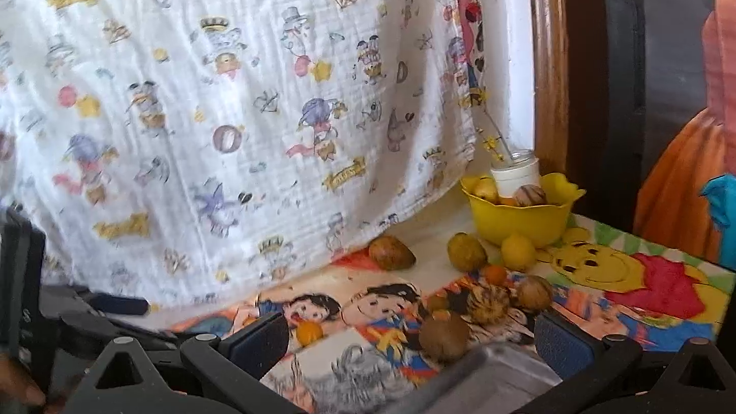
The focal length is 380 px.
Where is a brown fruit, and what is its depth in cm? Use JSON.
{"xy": [388, 253], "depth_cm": 59.2}
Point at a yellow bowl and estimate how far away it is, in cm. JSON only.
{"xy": [543, 225], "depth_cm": 58.5}
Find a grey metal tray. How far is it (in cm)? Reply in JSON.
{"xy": [496, 379], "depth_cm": 37.1}
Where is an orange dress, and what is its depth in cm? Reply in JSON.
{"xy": [730, 138], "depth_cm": 58.2}
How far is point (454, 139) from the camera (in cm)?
65.3
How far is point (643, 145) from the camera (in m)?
0.755
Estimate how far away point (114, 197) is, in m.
0.341
